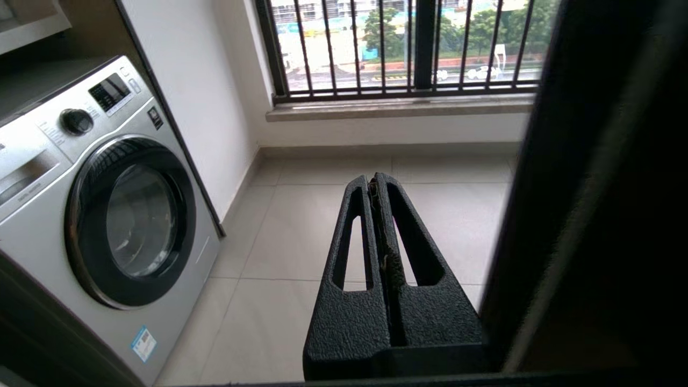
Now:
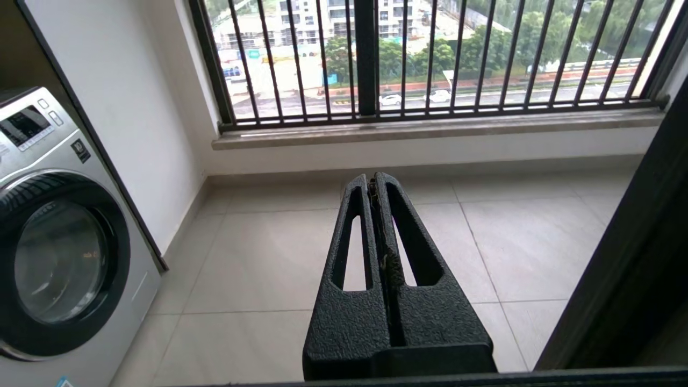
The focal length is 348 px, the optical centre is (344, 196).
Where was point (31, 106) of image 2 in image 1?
[115, 74]
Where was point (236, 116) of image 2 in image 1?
[290, 88]
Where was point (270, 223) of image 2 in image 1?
[321, 195]
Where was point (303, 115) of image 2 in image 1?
[357, 88]
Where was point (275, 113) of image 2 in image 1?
[329, 85]
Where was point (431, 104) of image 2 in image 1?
[492, 78]
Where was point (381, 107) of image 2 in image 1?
[439, 81]
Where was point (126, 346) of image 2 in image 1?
[191, 304]
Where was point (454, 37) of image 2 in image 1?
[524, 6]
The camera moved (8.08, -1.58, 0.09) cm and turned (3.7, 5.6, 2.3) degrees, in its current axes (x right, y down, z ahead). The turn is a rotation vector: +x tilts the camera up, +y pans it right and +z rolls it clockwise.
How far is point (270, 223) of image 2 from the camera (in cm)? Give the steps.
Same point in image 1: (321, 195)
Lens distortion: small
Without the rotation = (321, 195) rotated by (-3.7, -5.6, -2.3) degrees = (287, 219)
Parallax in x = 287 − 270 = 17 px
Pixels from centre = 287 − 344 = -57 px
Depth = (focal length × move right − pixels from centre × move ahead) ÷ parallax = (348 × 8.08 − (-57) × 0.09) ÷ 17 = (2811.84 − (-5.13)) ÷ 17 = 2816.97 ÷ 17 = 165.7 cm
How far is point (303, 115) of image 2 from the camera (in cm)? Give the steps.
Same point in image 1: (357, 88)
Lens distortion: small
Without the rotation = (357, 88) rotated by (-3.7, -5.6, -2.3) degrees = (319, 112)
Parallax in x = 319 − 303 = 16 px
Pixels from centre = 319 − 344 = -25 px
Depth = (focal length × move right − pixels from centre × move ahead) ÷ parallax = (348 × 8.08 − (-25) × 0.09) ÷ 16 = (2811.84 − (-2.25)) ÷ 16 = 2814.09 ÷ 16 = 175.9 cm
